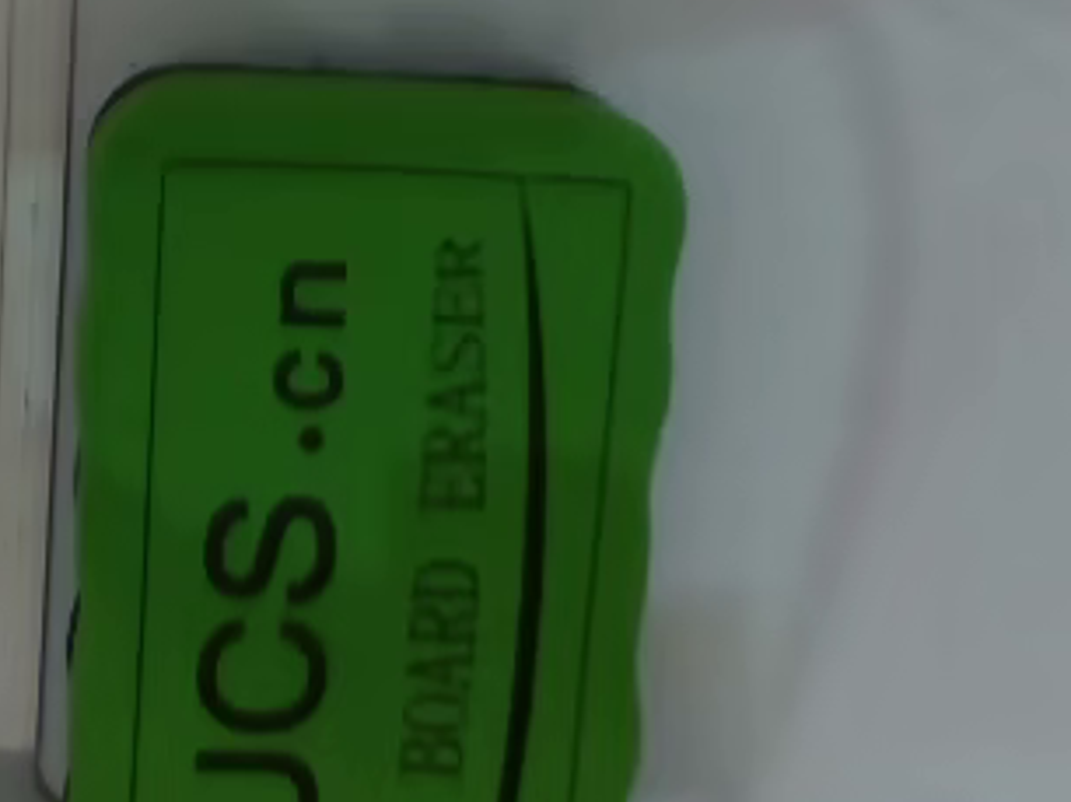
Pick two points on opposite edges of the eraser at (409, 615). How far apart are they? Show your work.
True size: about 5.5 cm
Edges: (83, 601), (639, 626)
Apparent size = sqrt((639 - 83)^2 + (626 - 601)^2) = 557 px
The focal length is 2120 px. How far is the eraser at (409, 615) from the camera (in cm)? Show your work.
Distance = focal length * true size / apparent size = 2120 * 5.5 / 557 = 20.9 cm
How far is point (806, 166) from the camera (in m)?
0.231
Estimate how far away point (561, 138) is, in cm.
20.0
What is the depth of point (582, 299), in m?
0.203
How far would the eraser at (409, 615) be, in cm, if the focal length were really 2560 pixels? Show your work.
Distance = focal length * true size / apparent size = 2560 * 5.5 / 557 = 25.3 cm
